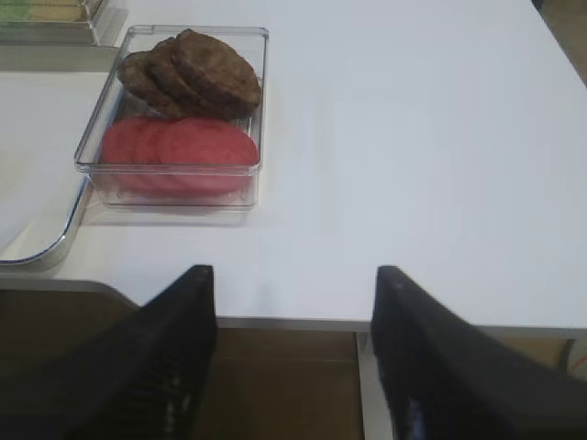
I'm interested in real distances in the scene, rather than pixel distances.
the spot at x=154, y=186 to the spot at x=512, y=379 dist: 0.311 metres.
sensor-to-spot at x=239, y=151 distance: 0.379 metres.
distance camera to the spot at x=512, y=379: 0.065 metres.
